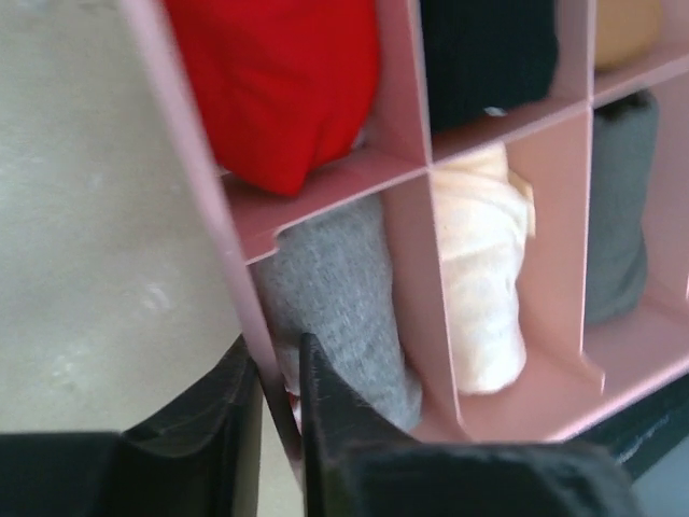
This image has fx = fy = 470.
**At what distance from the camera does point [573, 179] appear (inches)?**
6.3 in

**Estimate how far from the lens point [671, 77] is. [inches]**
6.7 in

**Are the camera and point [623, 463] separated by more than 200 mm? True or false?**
true

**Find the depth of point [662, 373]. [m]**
0.196 m

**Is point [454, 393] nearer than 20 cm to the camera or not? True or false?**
true

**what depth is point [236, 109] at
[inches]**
4.5 in

